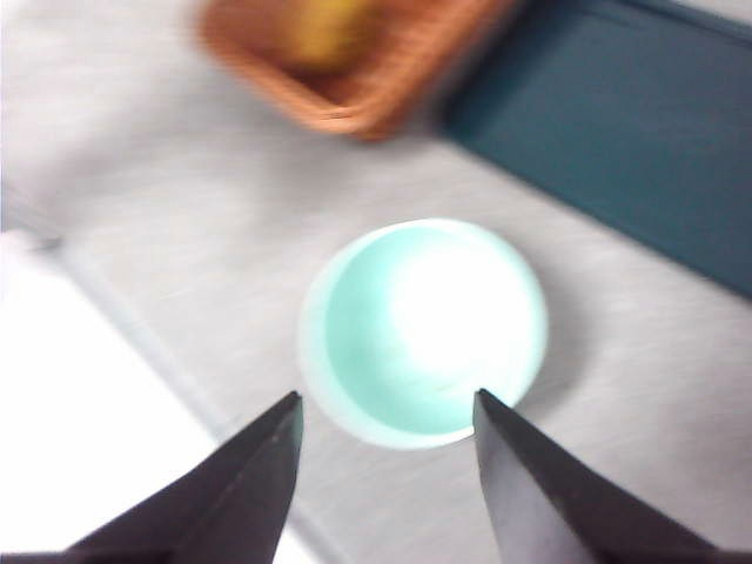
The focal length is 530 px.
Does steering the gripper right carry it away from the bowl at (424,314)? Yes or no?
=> No.
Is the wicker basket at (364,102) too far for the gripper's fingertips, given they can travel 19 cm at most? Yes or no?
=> Yes.
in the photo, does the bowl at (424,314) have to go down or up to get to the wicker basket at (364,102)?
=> Up.
